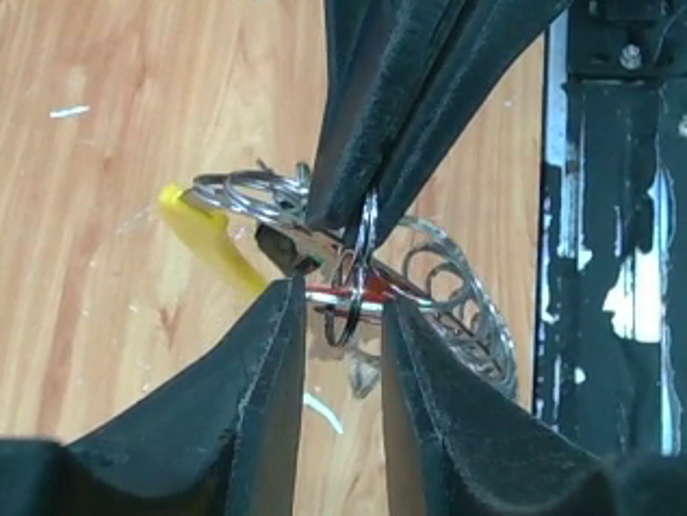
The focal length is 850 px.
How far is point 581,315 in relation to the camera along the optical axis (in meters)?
0.451

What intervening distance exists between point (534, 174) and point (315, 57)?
15.2cm

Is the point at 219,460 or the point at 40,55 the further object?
the point at 40,55

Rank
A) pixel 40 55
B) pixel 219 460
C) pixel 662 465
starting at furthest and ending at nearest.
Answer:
pixel 40 55 > pixel 219 460 > pixel 662 465

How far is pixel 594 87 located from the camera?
1.582 feet

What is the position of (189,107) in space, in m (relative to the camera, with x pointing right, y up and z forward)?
(-0.096, 0.094, 0.522)

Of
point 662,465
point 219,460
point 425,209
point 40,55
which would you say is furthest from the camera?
point 40,55

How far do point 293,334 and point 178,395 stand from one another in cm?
3.7

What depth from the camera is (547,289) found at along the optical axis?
45.7 centimetres

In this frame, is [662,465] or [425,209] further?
[425,209]

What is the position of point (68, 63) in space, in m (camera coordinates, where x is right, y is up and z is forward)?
(-0.180, 0.127, 0.546)

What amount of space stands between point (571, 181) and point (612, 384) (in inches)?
4.43

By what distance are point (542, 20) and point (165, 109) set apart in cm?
42.3

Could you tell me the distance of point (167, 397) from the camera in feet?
0.308

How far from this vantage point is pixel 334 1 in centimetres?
16.1

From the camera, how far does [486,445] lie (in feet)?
0.268

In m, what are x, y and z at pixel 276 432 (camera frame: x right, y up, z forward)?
(-0.008, -0.021, 0.105)

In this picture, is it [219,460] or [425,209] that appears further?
[425,209]

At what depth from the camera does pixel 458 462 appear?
7.5cm

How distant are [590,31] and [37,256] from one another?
0.355 meters

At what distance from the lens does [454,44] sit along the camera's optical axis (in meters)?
0.132

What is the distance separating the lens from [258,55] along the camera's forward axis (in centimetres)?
52.3
